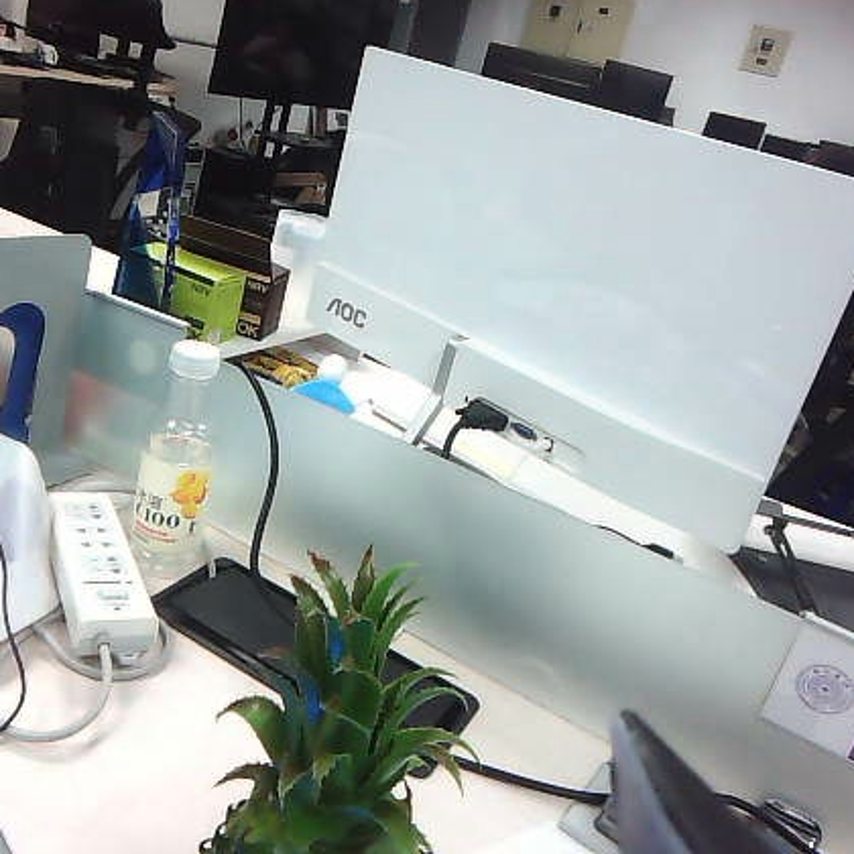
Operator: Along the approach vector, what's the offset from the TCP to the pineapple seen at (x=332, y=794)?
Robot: 0.15 meters
